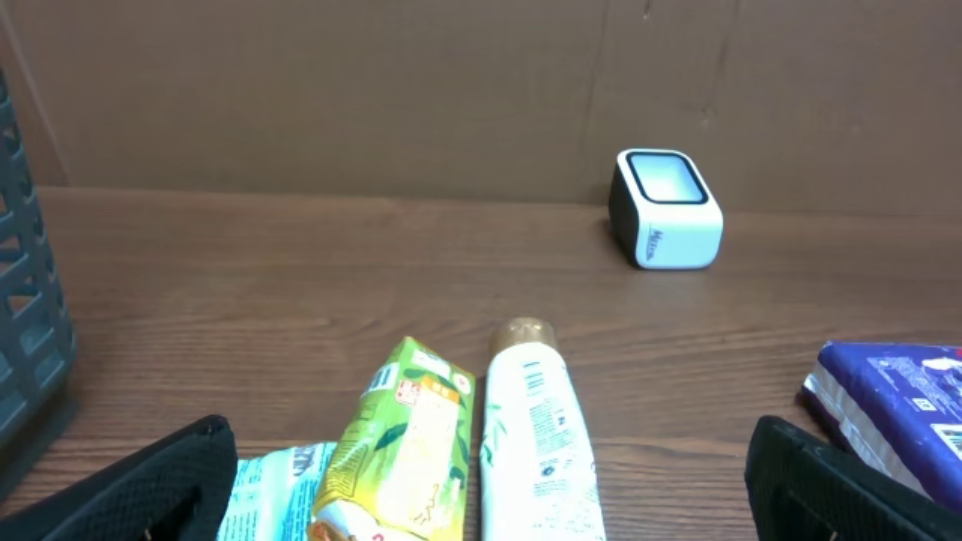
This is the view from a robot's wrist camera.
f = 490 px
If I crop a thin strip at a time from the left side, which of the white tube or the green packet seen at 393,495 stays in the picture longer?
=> the white tube
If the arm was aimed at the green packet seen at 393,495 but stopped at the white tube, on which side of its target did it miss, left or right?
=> right
